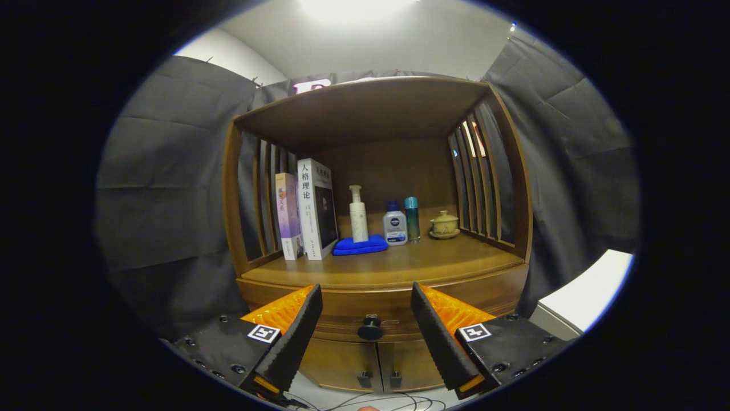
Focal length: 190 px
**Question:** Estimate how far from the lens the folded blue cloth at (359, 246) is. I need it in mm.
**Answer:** 449 mm

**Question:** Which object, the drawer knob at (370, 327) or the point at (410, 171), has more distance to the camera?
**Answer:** The point at (410, 171)

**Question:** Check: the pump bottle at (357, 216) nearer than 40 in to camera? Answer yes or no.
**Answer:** Yes

